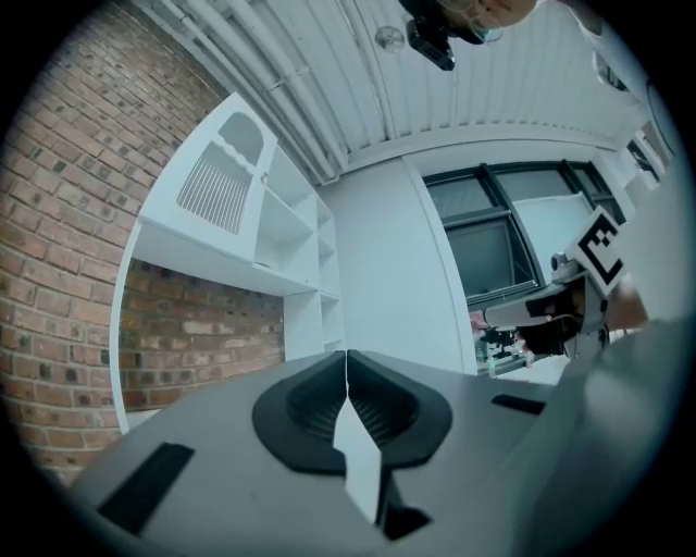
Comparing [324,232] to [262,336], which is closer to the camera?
[262,336]

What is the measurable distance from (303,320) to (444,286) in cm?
98.9

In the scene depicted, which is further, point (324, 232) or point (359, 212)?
point (359, 212)

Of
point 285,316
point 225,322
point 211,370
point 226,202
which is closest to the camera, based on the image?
point 226,202

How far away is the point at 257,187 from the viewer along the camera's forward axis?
46.6 centimetres

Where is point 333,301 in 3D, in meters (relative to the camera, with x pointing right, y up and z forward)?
(-0.090, -0.167, 1.028)

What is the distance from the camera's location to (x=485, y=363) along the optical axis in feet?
4.118

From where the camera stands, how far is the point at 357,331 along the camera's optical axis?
1189mm

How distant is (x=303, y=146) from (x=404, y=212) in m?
1.062

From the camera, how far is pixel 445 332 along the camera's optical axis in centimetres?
101.7

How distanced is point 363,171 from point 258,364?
6.331 feet

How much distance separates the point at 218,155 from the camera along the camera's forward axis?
336 millimetres

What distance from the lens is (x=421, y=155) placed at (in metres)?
1.419

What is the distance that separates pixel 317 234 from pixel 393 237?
700 mm

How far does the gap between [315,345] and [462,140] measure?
2298 millimetres

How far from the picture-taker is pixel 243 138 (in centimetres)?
42.9

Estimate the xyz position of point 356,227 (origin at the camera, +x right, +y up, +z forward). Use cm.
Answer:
(7.7, 43.0, 143.6)

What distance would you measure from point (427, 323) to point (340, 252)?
89.3 centimetres

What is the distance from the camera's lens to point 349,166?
62.21 inches

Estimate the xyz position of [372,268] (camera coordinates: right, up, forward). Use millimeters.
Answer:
(198, 60, 1289)

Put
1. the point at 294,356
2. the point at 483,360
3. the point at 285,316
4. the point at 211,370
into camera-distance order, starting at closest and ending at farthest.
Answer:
1. the point at 211,370
2. the point at 294,356
3. the point at 285,316
4. the point at 483,360

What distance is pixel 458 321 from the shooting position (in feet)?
3.300
